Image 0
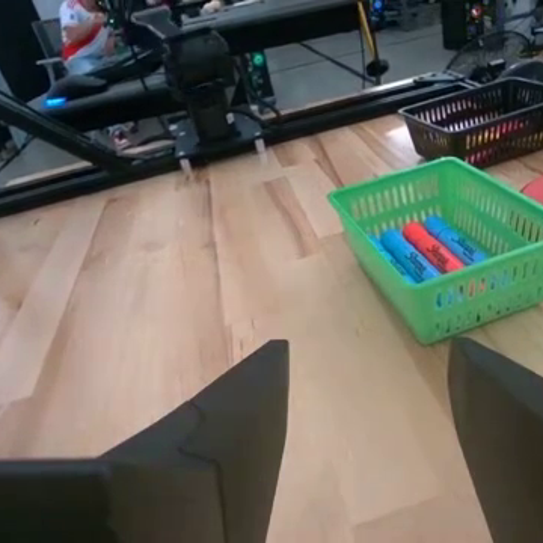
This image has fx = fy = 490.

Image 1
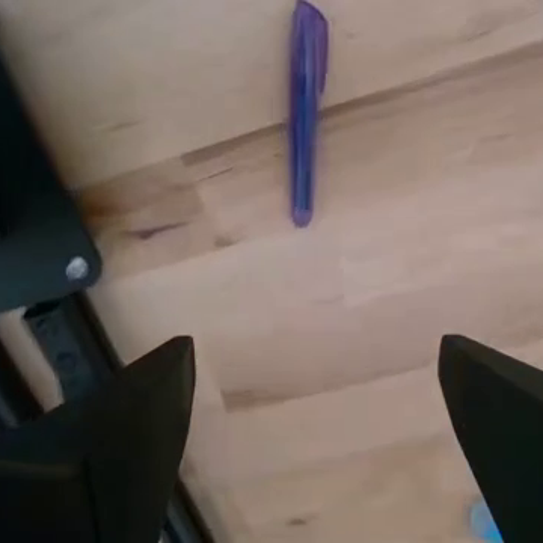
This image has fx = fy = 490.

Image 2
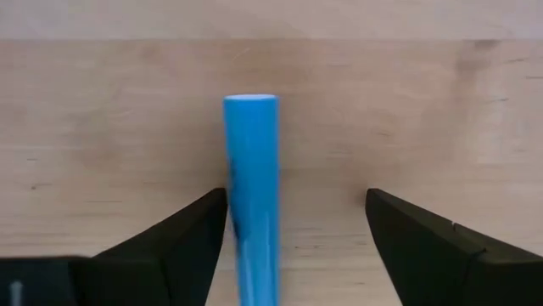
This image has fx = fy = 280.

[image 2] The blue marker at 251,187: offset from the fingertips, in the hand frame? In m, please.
0.018 m left, 0.012 m up and 0.009 m back, gripper frame.
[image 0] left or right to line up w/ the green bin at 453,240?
Right for the green bin at 453,240.
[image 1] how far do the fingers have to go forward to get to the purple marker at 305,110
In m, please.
Close to 0.111 m.
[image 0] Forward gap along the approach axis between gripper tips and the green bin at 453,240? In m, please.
About 0.259 m.
